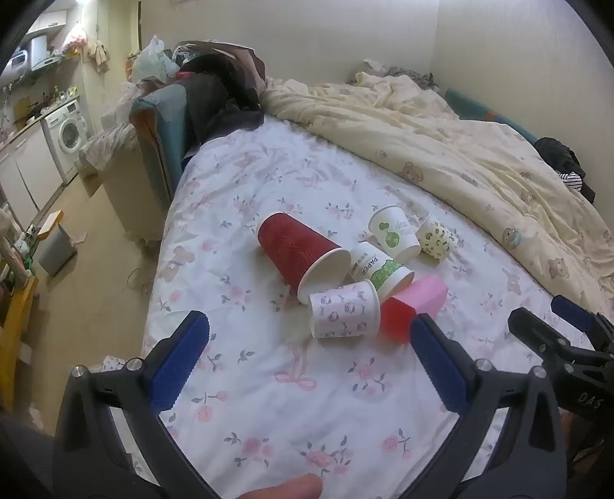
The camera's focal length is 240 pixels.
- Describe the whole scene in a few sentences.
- Several paper cups in different colors and patterns lie in a cluster on a white floral sheet, with a rumpled cream blanket along the right side. Two dark gripper fingers with blue pads reach in from the bottom of the view. Behind, on the left, are a chair piled with clothes and bags and a kitchen area with a white washing machine.
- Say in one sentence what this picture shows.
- A gripper with blue-padded fingers is held over a floral bed where a group of assorted paper cups is lying.
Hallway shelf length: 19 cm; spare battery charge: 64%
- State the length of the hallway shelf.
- 19 cm
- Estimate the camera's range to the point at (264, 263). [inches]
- 13.5 inches
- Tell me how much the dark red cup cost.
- Can't tell from the photo.
